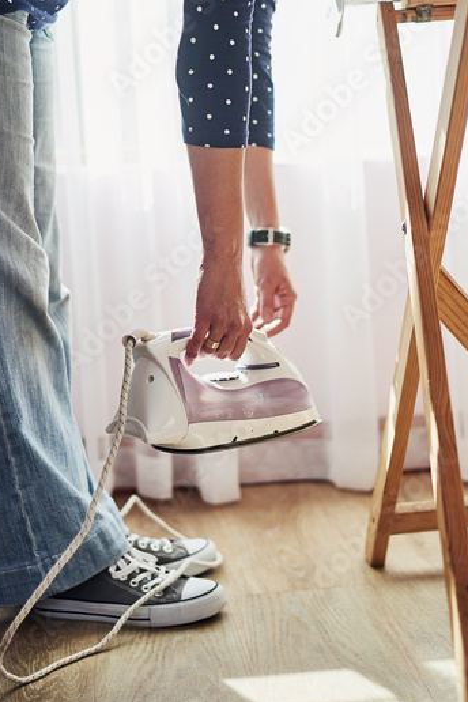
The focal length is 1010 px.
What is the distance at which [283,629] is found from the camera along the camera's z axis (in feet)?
3.72

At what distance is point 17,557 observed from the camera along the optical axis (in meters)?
1.12

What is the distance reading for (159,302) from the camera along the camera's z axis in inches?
64.7

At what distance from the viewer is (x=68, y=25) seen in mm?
1551

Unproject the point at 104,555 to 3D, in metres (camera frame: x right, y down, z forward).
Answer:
(-0.15, 0.23, 1.18)

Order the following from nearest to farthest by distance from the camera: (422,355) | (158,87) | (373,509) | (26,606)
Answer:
(422,355), (26,606), (373,509), (158,87)

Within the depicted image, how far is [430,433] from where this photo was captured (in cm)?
88

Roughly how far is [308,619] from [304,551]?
9.0 inches

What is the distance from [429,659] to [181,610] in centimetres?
28

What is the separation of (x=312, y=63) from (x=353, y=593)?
83cm

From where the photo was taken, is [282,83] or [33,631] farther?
[282,83]

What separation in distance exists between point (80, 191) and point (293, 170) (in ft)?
1.12

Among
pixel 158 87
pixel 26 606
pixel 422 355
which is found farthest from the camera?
pixel 158 87

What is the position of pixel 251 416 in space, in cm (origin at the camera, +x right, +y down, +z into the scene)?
(2, 7, 106)

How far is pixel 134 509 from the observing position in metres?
1.63

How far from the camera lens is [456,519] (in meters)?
0.79

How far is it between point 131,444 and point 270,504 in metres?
0.26

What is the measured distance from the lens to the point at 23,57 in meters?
1.08

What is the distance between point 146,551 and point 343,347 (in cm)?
51

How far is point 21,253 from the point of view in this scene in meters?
1.10

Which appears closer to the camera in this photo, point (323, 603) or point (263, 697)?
point (263, 697)

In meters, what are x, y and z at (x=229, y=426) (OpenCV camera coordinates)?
(0.00, 0.08, 1.06)

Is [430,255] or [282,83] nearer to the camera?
[430,255]
